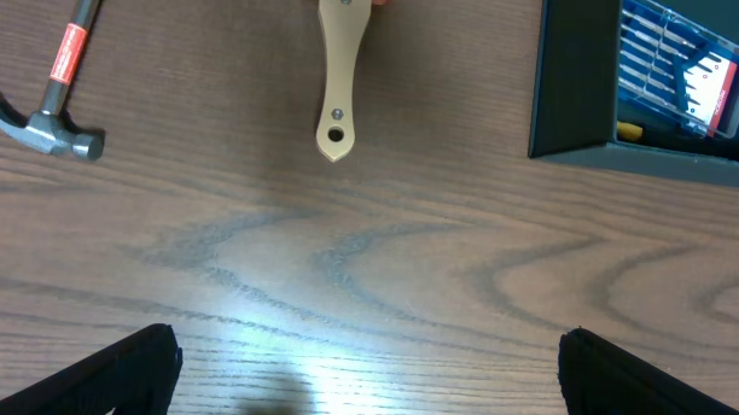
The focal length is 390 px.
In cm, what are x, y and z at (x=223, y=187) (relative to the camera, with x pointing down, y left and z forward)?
(-1.3, 9.5, 25.7)

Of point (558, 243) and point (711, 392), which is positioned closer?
point (558, 243)

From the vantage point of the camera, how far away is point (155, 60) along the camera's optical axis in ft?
0.823

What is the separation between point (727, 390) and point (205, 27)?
48.6 centimetres

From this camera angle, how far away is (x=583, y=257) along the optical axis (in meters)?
0.297

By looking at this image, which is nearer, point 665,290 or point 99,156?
point 99,156

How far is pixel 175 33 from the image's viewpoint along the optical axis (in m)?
0.253

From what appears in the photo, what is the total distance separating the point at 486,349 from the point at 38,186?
12.42 inches

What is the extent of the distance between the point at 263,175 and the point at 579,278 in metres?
0.244

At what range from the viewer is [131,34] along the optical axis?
249mm

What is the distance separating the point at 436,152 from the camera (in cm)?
28.0

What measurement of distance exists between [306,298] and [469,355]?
125mm

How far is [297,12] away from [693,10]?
311 millimetres

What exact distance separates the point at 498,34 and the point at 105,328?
0.334 metres

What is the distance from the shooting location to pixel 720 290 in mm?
316

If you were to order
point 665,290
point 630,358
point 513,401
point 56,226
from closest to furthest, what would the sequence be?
1. point 630,358
2. point 56,226
3. point 513,401
4. point 665,290

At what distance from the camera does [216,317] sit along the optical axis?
256mm

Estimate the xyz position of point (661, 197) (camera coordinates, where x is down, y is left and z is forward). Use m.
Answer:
(-0.008, -0.232, 0.308)

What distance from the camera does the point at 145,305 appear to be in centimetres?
24.9

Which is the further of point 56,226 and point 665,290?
point 665,290

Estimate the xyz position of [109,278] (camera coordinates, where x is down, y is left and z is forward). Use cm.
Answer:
(4.5, 16.5, 24.6)

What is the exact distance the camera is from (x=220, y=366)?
25.6 cm

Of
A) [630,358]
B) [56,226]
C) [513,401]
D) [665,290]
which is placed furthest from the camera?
[665,290]
